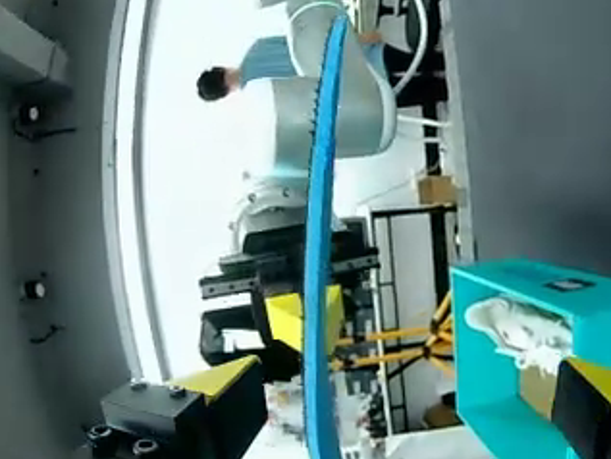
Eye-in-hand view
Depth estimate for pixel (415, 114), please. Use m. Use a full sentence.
The estimated depth of pixel (415, 114) from the camera is 3.214 metres.
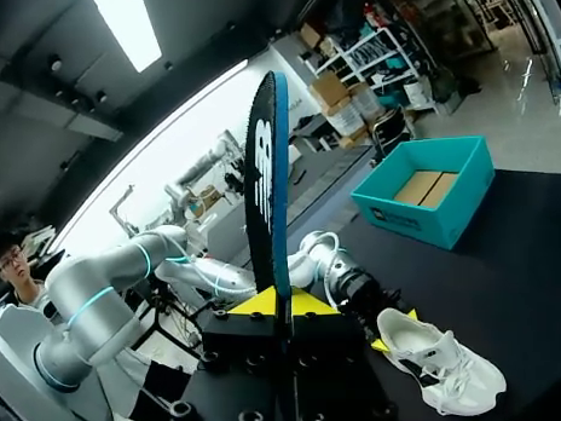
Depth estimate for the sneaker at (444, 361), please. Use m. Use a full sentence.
The estimated depth of the sneaker at (444, 361) from the camera is 0.263 metres.
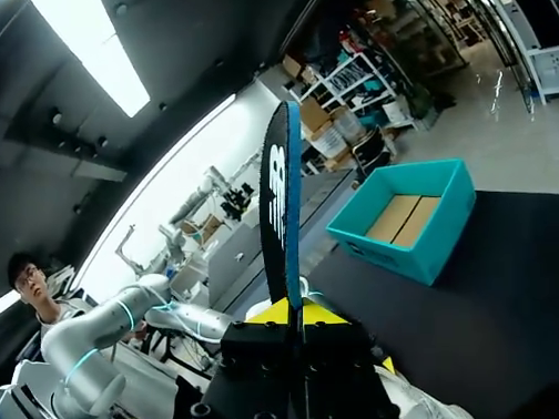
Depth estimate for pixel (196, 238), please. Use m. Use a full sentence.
The estimated depth of pixel (196, 238) from the camera is 4.288 metres.
